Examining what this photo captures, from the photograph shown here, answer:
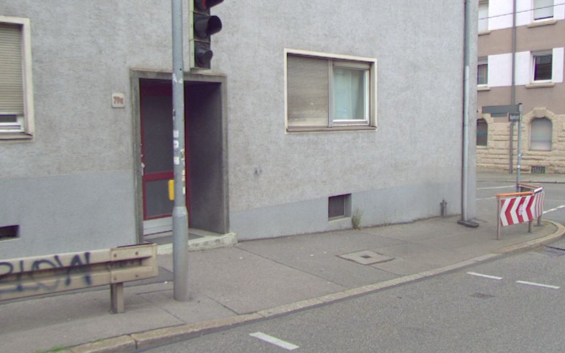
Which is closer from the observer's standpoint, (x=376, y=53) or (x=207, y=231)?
(x=207, y=231)

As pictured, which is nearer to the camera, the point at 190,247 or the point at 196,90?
the point at 190,247

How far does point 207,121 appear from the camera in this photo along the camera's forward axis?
8.19 metres

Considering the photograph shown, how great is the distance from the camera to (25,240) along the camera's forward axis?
6.01 meters

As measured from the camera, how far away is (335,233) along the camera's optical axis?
9.52m

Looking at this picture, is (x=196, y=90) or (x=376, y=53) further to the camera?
(x=376, y=53)

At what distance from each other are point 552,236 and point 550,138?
22.1 m

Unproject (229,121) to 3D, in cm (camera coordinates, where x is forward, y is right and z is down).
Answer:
(807, -80, -80)

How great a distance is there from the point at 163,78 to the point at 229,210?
2.12 meters

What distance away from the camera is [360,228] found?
1014 cm

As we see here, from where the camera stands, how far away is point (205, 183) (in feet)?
27.3

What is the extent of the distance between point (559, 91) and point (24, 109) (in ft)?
97.7

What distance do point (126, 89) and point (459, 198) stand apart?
5.51m

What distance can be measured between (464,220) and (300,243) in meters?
2.84

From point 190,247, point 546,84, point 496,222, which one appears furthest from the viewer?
point 546,84

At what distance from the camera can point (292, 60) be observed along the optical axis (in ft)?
29.8

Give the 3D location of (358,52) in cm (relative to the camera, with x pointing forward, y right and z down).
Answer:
(1022, 141, -225)

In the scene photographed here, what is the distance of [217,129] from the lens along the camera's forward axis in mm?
8018

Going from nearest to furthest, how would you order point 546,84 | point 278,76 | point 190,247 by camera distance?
point 190,247, point 278,76, point 546,84

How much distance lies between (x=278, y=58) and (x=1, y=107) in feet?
14.4

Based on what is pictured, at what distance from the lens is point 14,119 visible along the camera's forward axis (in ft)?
19.7

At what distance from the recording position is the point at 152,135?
8.08 m

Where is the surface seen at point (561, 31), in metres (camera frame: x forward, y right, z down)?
(29.41, 14.56, -7.33)
